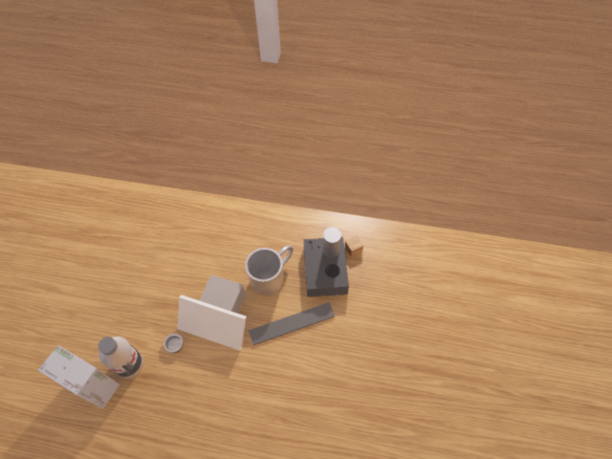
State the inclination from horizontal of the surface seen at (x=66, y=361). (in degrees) 0°
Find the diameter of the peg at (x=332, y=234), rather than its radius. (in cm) 3.5 cm
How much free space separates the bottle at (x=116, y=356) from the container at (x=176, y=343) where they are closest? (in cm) 4.7 cm
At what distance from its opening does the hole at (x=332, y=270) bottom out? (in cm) 2.6 cm
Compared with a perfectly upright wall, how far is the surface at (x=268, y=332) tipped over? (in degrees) 89°
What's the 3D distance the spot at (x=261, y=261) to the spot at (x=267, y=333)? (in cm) 15.1 cm
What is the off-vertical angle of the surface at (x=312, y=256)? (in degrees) 90°
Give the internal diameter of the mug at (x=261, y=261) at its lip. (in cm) 6.7 cm
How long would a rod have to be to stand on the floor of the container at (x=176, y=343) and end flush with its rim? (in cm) 1.2 cm
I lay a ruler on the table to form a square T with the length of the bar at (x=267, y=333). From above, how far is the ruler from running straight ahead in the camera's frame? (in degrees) 20°
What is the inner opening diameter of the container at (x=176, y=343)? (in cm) 3.0 cm
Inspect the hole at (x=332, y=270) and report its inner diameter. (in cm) 3.2 cm
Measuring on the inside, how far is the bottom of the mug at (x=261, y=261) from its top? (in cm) 8.3 cm
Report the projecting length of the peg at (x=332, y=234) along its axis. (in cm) 6.8 cm
